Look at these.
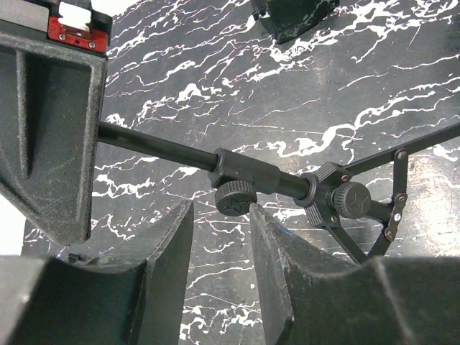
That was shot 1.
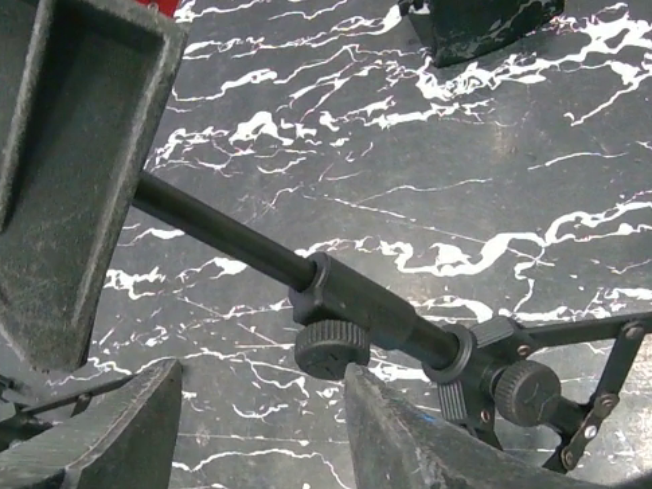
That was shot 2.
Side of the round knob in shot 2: right.
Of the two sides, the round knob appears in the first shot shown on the right.
